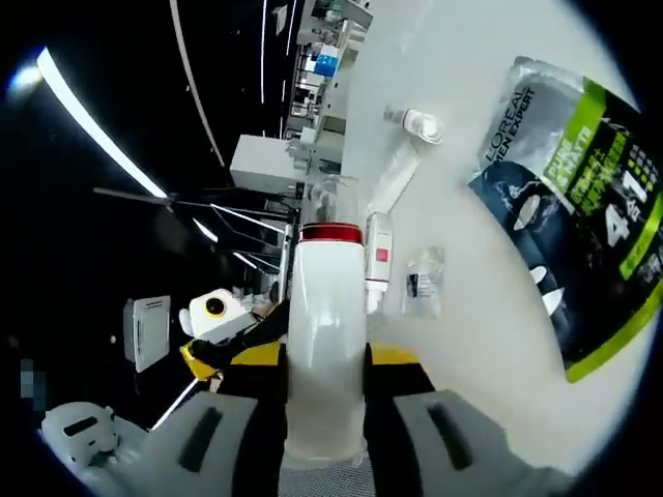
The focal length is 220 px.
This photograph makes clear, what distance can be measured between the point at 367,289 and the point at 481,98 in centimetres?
22.8

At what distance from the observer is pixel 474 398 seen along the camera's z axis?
88 mm

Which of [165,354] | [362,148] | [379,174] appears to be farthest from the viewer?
[165,354]

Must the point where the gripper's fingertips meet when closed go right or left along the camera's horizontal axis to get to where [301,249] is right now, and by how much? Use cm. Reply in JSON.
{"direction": "left", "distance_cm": 2.4}

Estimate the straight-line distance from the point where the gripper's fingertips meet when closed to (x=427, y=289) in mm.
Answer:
87

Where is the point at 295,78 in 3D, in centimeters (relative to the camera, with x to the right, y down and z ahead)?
(-78.4, -411.7, 406.0)

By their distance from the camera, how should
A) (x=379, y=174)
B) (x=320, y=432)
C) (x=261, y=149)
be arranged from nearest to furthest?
(x=320, y=432), (x=379, y=174), (x=261, y=149)

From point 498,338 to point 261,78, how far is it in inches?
223.35

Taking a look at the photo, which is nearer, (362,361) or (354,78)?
(362,361)

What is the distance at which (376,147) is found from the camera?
355 mm

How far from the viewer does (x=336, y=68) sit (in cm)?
185.0

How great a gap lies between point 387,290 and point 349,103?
0.758 metres

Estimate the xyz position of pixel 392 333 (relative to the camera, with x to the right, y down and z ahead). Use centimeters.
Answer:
(6.9, 9.2, 21.5)

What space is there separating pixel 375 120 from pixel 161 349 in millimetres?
3498

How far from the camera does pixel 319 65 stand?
1897 millimetres

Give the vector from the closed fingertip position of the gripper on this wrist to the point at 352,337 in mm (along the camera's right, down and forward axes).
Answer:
(0, -16, -36)

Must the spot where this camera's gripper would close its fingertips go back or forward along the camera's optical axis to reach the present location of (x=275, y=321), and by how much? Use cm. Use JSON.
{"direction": "forward", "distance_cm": 7.6}

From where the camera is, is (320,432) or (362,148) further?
(362,148)

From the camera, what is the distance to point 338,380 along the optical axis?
3.35 inches

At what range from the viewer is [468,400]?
9.3 centimetres

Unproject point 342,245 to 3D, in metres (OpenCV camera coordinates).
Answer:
(0.007, -0.001, 0.104)

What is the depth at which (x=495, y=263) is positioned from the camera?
0.104 metres

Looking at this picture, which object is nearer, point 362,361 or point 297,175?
point 362,361

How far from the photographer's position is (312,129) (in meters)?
3.325

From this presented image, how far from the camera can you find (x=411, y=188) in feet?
0.731

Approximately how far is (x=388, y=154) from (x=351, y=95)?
0.591 m

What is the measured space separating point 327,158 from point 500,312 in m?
3.891
